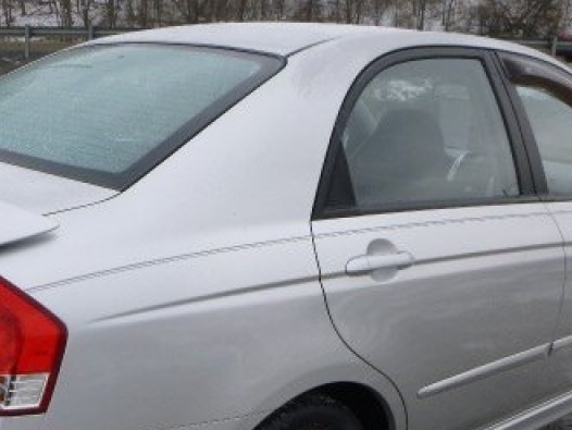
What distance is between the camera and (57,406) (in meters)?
1.69

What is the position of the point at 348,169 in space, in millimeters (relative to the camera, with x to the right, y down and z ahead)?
(168, -122, 2409)

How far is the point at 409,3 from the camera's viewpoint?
42658mm

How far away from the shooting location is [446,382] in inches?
102

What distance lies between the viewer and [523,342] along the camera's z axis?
287 centimetres

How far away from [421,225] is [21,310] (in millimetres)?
1252

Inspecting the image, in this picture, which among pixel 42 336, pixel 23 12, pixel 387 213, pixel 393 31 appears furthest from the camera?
pixel 23 12

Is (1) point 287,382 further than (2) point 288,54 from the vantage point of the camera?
No

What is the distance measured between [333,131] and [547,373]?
4.31 ft

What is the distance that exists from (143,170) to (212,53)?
72 centimetres

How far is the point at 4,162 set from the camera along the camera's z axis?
2263mm

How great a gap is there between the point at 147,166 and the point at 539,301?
1.49 metres

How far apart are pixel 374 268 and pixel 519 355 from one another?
0.85 metres

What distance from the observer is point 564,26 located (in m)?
43.0

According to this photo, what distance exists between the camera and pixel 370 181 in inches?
97.7

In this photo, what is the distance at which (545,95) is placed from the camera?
10.8 feet

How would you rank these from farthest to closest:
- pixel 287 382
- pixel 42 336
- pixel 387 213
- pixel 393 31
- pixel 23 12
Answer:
pixel 23 12, pixel 393 31, pixel 387 213, pixel 287 382, pixel 42 336

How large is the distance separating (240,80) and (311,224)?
476 millimetres

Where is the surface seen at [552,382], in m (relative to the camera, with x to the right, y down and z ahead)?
(0.95, 0.60, 3.14)

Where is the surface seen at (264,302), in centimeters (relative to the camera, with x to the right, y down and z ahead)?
(-5, 20, 202)

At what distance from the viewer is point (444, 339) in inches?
99.4

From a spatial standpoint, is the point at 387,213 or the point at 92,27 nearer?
the point at 387,213

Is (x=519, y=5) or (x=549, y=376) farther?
(x=519, y=5)
